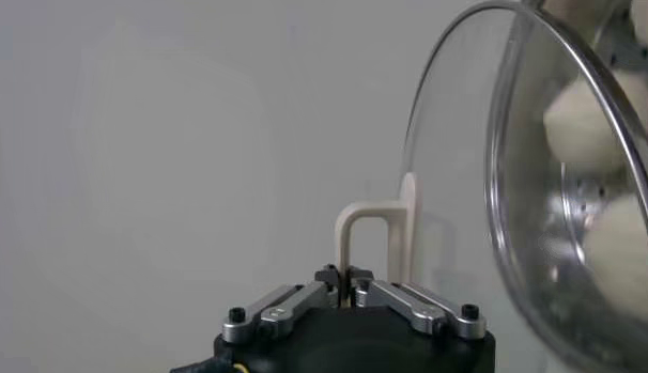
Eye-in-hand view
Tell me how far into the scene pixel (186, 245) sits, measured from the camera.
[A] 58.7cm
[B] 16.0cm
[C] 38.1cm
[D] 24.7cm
A
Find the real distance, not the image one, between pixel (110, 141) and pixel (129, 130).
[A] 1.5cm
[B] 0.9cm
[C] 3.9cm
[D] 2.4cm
C
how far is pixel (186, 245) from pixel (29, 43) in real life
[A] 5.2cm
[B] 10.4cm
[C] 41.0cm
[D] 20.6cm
C
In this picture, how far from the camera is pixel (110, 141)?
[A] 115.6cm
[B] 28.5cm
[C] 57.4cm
C
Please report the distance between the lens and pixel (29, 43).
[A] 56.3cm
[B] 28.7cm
A
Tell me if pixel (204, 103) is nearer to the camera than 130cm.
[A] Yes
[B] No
A
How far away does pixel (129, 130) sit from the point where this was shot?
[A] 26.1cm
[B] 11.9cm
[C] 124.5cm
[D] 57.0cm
D
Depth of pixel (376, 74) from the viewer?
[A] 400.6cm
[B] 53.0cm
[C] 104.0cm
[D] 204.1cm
B
